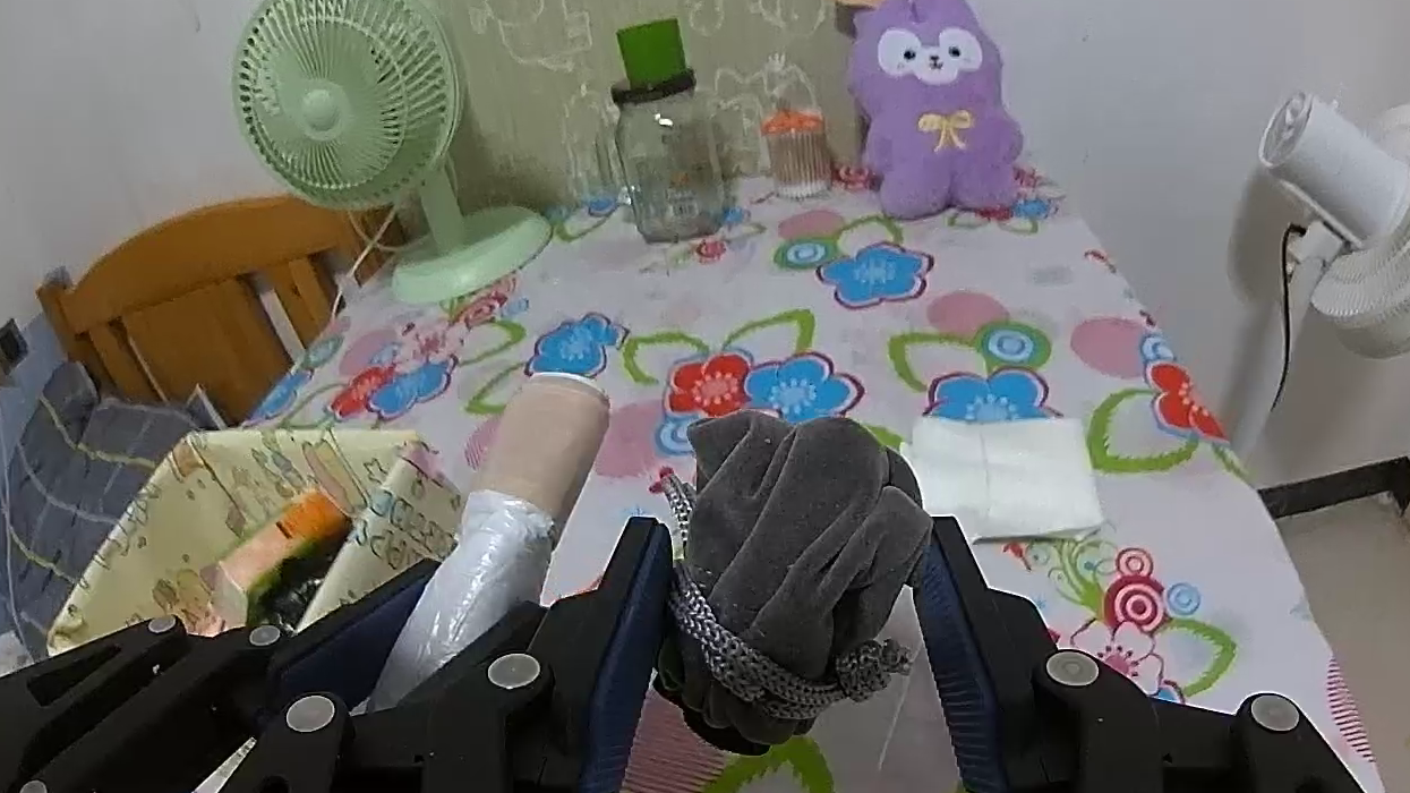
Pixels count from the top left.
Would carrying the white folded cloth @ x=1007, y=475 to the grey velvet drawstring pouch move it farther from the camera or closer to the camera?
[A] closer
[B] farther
A
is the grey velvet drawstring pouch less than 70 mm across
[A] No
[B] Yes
B
